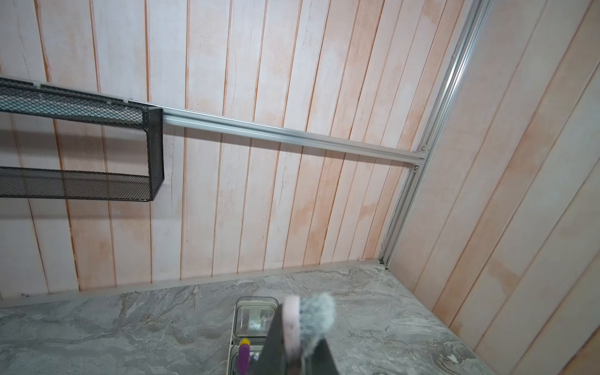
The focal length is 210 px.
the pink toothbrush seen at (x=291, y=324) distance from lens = 7.2 centimetres.
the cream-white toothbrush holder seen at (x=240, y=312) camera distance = 34.9 centimetres.
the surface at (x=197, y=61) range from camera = 41.3 centimetres.
